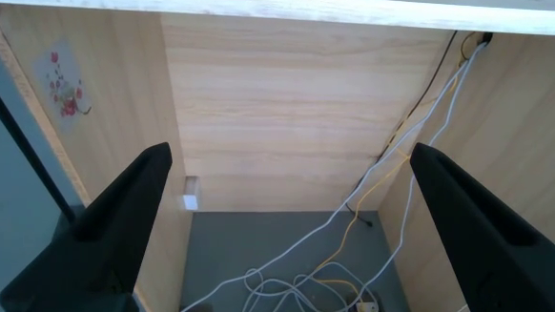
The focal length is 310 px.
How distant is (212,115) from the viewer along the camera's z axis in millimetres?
956

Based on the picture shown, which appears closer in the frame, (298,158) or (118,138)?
(118,138)

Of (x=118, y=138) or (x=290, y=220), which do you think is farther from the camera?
(x=290, y=220)

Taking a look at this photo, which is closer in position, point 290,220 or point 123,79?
point 123,79

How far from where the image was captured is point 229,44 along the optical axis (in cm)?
81.3

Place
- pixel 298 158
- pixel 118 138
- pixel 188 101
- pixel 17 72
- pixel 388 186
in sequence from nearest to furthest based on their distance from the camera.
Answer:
pixel 17 72 < pixel 118 138 < pixel 188 101 < pixel 298 158 < pixel 388 186

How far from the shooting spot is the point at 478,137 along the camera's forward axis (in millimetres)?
857

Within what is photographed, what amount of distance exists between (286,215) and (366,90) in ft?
2.017

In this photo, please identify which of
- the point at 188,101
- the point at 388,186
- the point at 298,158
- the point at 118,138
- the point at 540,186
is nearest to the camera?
the point at 118,138

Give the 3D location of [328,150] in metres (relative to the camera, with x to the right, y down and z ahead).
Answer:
(0.177, -0.016, 1.111)

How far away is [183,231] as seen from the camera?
3.662 ft

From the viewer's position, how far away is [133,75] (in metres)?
0.586

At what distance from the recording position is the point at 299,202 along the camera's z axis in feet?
4.270

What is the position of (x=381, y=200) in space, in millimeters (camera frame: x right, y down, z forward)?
(432, 188, 1328)

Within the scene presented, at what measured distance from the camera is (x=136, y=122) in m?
0.614

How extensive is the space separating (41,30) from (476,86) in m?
0.935

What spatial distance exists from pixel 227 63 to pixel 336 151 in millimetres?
487

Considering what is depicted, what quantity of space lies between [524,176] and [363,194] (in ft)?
1.992

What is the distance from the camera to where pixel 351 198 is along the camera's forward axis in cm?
130.8

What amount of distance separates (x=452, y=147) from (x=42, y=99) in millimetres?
976

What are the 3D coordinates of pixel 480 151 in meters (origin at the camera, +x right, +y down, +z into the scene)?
(0.529, -0.011, 0.849)

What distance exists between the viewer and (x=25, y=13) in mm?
307

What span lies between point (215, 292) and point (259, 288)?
0.154m
